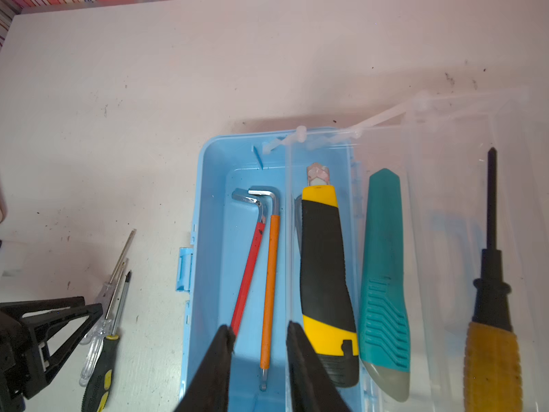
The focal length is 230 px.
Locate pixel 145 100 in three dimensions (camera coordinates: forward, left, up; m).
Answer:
(0.358, 0.211, 0.161)

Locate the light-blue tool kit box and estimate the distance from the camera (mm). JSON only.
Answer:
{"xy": [221, 214], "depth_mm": 288}

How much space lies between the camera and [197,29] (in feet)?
1.231

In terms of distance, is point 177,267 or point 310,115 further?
point 310,115

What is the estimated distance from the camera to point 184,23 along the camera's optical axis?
0.382 meters

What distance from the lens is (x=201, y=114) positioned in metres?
0.339

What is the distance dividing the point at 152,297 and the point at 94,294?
0.091 m

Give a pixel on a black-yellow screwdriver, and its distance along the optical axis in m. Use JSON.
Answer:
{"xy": [490, 285], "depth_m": 0.147}

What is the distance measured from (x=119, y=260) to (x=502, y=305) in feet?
1.246

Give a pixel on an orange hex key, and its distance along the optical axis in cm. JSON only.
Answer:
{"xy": [269, 285], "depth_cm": 26.7}

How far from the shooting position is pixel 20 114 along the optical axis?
0.389m

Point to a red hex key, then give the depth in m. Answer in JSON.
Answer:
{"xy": [245, 278], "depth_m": 0.271}

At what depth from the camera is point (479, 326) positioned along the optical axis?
0.470 ft

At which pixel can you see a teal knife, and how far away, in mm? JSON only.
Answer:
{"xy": [384, 278], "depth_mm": 183}

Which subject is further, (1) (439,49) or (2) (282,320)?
(1) (439,49)

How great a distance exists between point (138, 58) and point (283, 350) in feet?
1.557

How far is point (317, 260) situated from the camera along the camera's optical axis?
189mm

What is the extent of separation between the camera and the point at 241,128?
325 mm

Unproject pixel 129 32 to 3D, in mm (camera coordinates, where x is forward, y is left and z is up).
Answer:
(395, 264, 294)

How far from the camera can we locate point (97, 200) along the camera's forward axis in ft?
1.082

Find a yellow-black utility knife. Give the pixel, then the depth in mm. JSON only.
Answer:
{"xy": [326, 271], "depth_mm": 186}

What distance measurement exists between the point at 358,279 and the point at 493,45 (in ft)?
1.085

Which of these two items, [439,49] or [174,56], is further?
[174,56]
